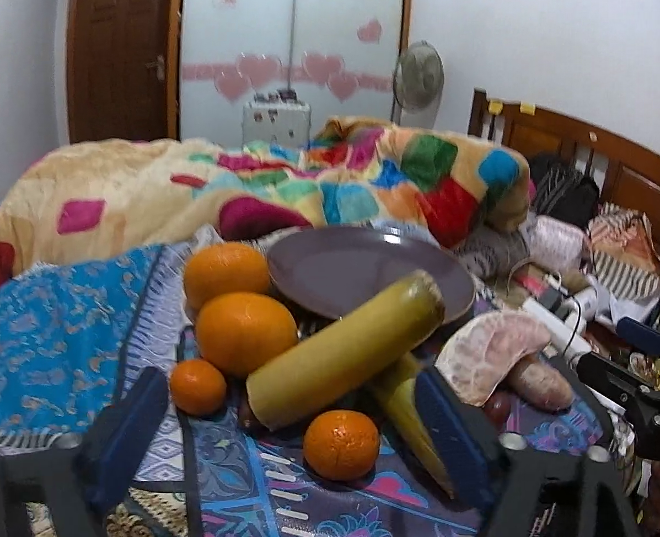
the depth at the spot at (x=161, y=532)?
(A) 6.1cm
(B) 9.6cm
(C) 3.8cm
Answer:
B
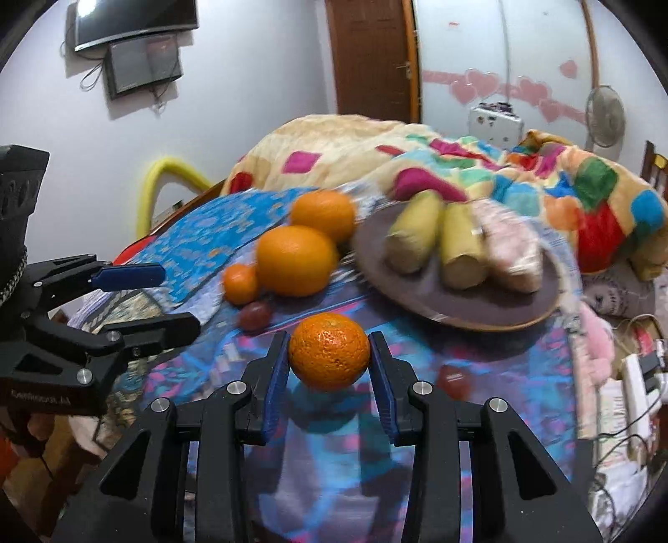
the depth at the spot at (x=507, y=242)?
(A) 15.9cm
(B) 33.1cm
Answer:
A
